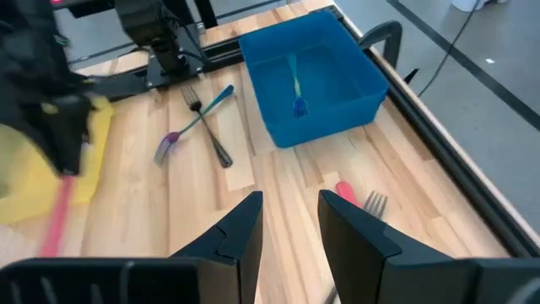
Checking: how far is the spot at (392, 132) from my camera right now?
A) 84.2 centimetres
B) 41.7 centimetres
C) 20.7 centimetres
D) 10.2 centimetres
B)

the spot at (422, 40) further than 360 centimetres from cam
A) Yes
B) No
B)

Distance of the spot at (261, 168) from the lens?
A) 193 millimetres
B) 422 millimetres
B)

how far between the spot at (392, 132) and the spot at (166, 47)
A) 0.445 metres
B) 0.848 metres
A)

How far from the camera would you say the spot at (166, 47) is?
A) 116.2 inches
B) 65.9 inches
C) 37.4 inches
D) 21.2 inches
D)

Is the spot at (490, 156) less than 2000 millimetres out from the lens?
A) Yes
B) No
A)

